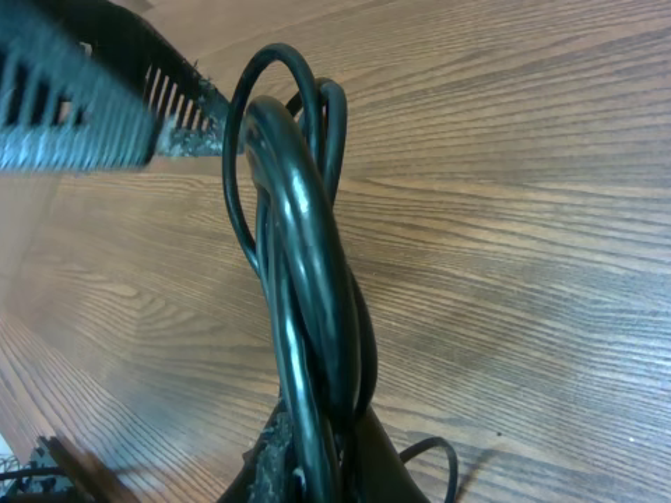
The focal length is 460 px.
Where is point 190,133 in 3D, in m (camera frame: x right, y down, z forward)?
(-0.066, -0.054, 0.208)

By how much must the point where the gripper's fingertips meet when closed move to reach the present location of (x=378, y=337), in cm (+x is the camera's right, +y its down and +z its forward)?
(3.1, 3.0, 24.5)

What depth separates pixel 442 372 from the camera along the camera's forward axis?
0.986 ft

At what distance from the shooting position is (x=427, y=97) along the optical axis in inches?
15.49

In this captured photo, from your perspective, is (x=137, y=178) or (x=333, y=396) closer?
(x=333, y=396)

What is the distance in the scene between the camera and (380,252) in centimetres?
36.5

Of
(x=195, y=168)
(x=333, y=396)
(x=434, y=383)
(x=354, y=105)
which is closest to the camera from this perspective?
(x=333, y=396)

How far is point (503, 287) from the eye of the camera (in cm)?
29.5

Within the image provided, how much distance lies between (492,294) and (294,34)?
16.87 inches

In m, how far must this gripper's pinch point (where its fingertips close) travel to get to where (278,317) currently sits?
0.032

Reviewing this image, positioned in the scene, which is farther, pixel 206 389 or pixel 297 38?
pixel 297 38

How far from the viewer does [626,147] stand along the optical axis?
279 mm

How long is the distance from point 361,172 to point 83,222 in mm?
565

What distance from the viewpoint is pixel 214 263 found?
495mm

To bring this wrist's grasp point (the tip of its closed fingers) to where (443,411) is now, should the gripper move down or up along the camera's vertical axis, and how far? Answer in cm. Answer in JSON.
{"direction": "down", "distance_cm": 6.9}

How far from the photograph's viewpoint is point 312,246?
0.224 ft

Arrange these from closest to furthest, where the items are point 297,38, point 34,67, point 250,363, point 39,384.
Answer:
point 34,67, point 250,363, point 297,38, point 39,384

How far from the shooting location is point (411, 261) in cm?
34.4

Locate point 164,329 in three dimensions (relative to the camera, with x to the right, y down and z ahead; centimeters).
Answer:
(-19.1, 8.7, 50.9)

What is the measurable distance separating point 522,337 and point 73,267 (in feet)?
2.258

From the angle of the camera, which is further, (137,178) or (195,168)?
(137,178)

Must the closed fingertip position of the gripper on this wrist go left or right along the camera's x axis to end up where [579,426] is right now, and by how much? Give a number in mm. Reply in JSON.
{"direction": "right", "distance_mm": 132}

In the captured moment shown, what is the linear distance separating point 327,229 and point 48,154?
0.084 meters

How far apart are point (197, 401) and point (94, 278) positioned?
0.331 metres

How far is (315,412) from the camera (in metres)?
0.070

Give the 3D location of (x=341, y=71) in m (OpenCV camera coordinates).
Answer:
(0.007, -0.189, 0.477)

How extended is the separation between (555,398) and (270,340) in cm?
23.6
